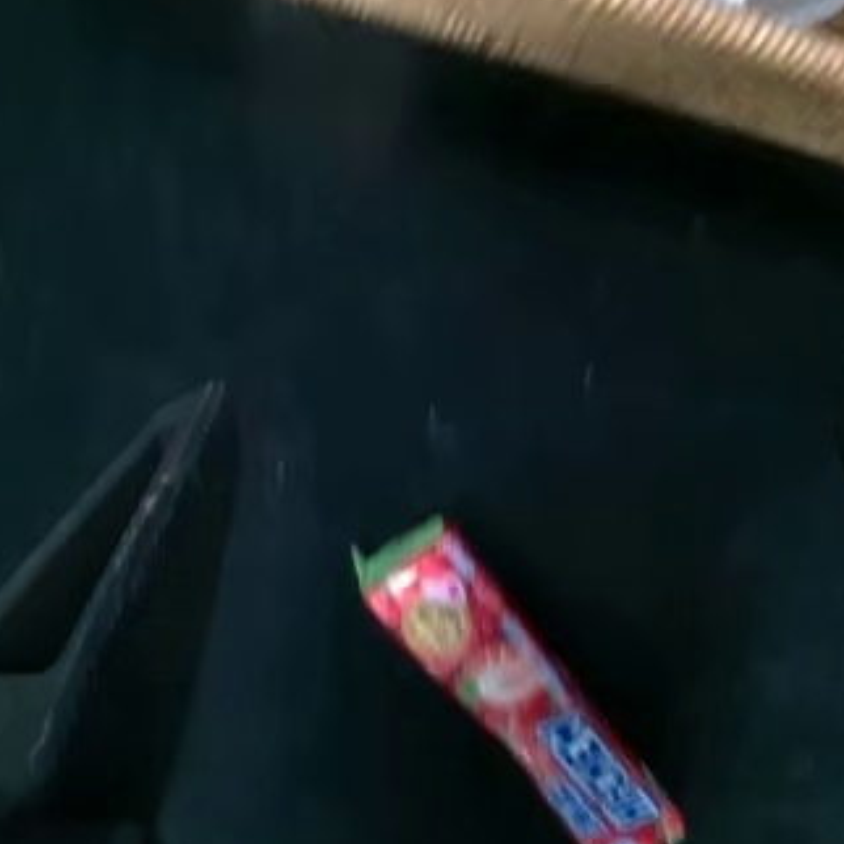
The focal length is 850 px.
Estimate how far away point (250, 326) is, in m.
0.223
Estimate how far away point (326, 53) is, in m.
0.212
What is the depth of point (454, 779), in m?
0.260
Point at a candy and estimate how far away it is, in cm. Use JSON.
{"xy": [436, 598], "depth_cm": 23.0}
